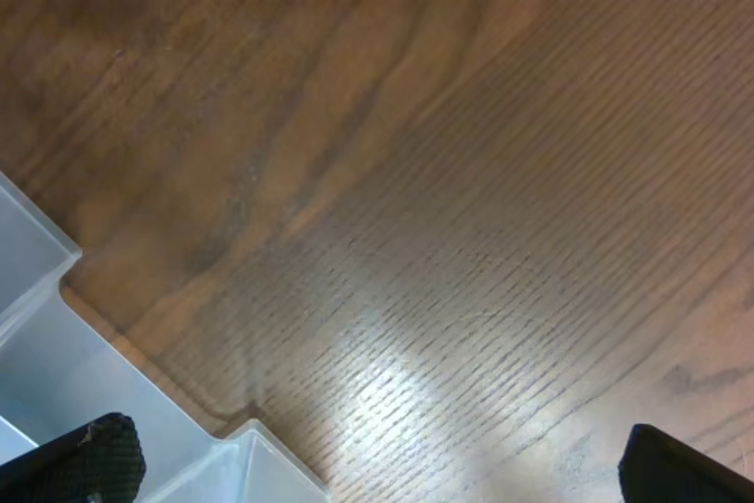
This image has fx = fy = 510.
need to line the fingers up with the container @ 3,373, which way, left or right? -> left
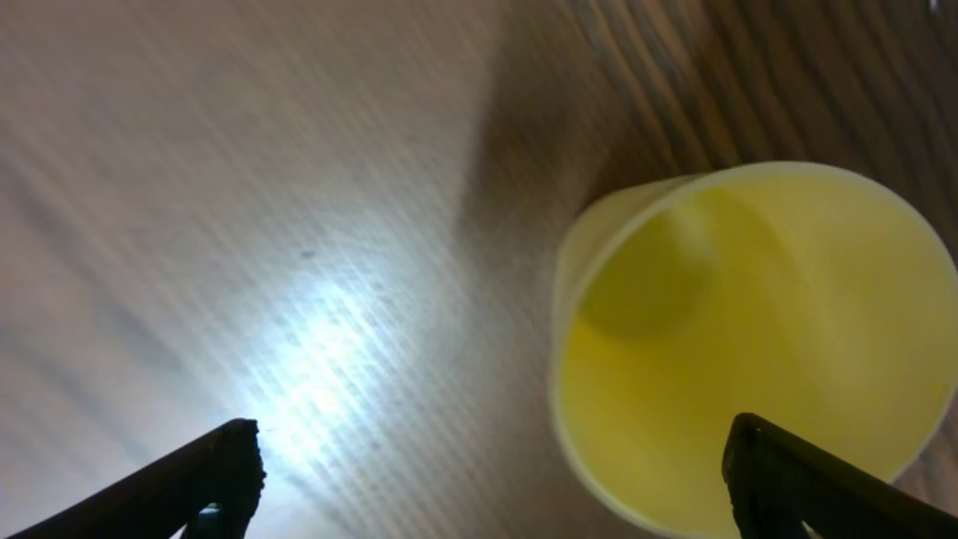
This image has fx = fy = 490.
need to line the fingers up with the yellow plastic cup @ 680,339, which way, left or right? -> right
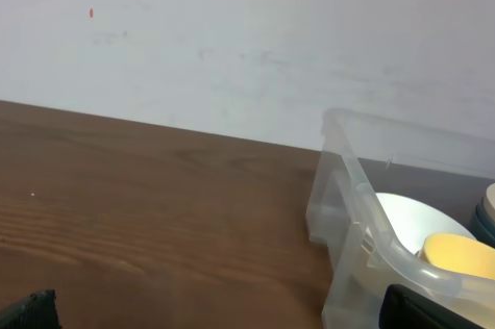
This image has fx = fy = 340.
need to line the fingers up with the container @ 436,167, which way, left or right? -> right
